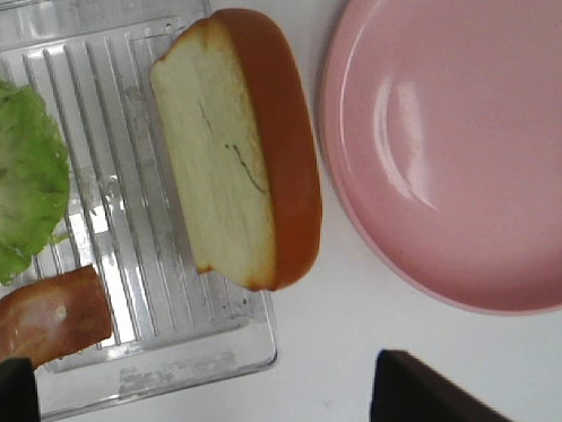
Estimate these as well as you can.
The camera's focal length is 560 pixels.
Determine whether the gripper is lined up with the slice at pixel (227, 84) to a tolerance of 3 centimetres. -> No
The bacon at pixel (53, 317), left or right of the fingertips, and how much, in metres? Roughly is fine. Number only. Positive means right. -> -0.08
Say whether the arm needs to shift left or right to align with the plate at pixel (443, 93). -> right
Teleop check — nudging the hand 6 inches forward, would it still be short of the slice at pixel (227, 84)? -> No
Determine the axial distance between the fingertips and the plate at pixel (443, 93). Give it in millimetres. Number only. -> 213
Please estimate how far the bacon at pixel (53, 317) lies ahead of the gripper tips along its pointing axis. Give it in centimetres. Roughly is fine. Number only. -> 17
